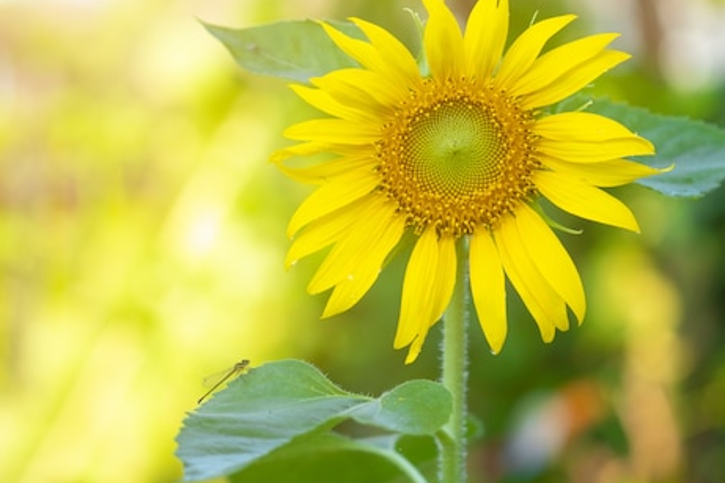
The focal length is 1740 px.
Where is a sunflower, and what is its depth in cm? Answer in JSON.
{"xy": [458, 165], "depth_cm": 72.3}
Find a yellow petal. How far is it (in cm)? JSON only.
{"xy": [425, 290], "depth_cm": 68.1}
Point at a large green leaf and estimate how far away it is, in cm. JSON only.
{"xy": [293, 414], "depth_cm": 63.7}
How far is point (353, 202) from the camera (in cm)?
70.5
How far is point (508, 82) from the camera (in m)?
0.700
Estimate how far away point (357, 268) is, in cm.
68.6
